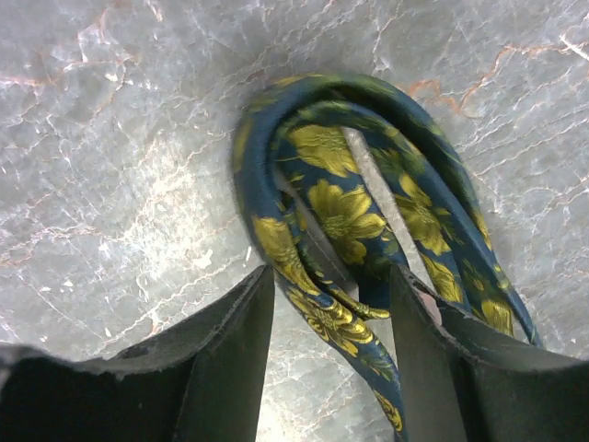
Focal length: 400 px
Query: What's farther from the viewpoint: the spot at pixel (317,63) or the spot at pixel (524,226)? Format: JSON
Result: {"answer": "spot at pixel (524,226)"}
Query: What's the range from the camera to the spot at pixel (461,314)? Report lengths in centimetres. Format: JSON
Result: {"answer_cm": 9.2}
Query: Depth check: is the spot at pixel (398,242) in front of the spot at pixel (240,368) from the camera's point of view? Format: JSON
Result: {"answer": false}
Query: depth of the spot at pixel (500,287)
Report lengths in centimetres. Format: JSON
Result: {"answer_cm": 20.0}
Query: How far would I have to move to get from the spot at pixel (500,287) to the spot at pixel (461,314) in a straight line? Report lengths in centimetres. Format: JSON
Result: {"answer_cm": 12.9}
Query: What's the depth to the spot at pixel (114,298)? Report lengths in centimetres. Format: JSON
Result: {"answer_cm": 20.9}
